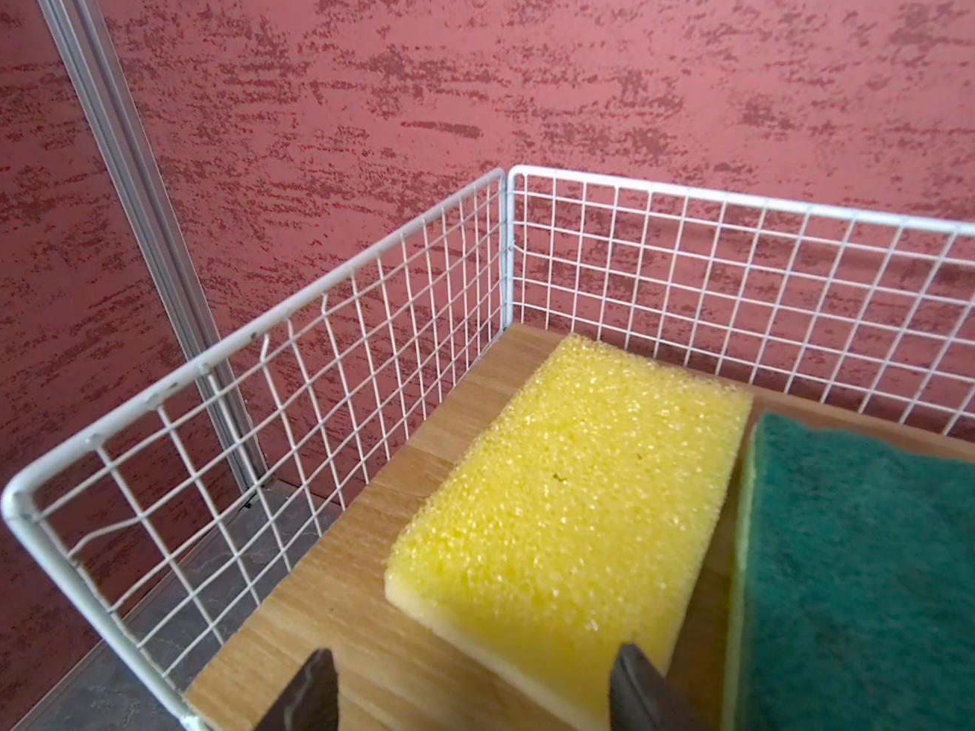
1. What's the grasp width for the yellow sponge at (546, 559) in millimeters? Return JSON.
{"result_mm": 68}
2. How far off is the yellow sponge at (546, 559) from whoever took this picture in millimeters? Return JSON.
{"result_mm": 122}
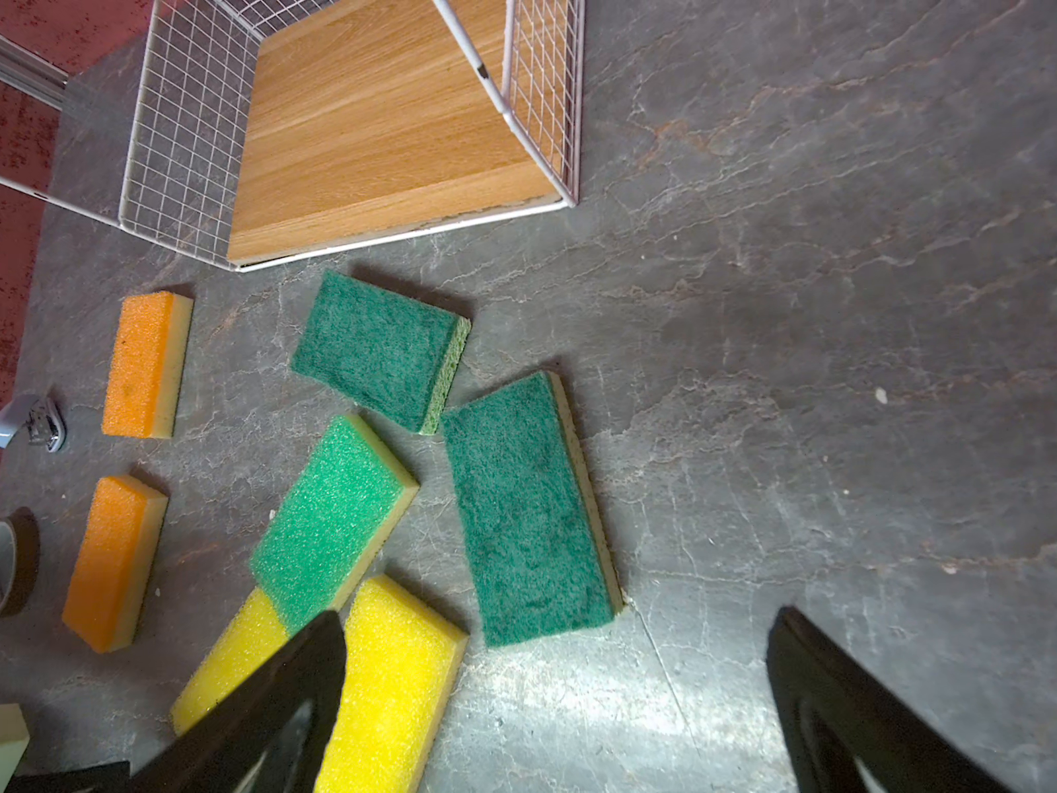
3. What's the grasp width for the green sponge at (542, 571) in millimeters? Return JSON.
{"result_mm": 70}
4. How far off is the yellow sponge at (405, 648) from whoever took this picture in millimeters? Return JSON.
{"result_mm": 238}
